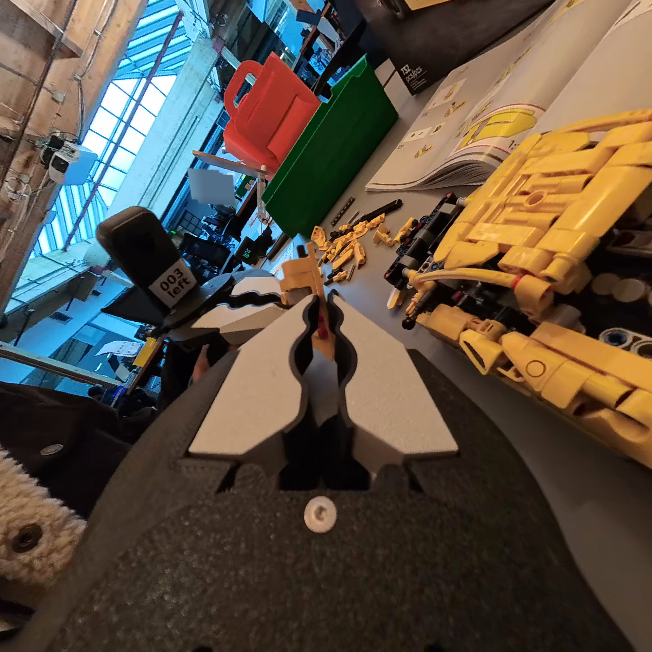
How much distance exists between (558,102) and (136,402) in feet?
14.816

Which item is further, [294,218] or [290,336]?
[294,218]

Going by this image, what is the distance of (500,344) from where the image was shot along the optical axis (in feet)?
0.395

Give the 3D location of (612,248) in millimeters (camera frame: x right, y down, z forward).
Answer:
(100, -27, 96)

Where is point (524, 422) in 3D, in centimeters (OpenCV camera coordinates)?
(9.5, 4.6, 13.1)

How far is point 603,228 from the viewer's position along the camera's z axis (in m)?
0.084

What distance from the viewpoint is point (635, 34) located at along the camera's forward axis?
14.6cm

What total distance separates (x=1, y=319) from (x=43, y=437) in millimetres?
6722

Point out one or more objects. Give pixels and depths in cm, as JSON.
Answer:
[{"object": "green plastic bin", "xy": [335, 148], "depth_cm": 47.4}]

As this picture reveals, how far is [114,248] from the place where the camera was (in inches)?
8.02

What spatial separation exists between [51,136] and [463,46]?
5.174 m

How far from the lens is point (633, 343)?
8.4cm

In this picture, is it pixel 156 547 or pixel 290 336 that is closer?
pixel 156 547

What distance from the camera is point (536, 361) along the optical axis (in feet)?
0.317

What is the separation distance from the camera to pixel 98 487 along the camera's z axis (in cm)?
24.4

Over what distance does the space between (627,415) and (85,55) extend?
593.8 cm

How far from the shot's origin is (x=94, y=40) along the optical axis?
11.600 feet

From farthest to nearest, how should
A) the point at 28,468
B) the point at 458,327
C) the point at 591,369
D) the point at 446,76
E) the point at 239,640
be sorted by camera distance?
1. the point at 446,76
2. the point at 28,468
3. the point at 458,327
4. the point at 591,369
5. the point at 239,640
